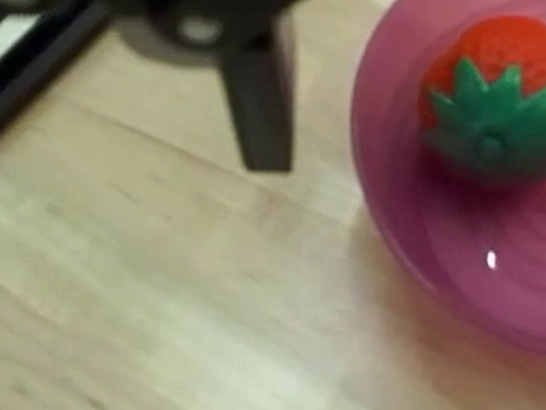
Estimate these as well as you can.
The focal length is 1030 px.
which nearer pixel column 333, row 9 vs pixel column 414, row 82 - Pixel column 414, row 82.
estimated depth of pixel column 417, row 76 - 26.5 cm.
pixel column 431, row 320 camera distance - 27.8 cm.
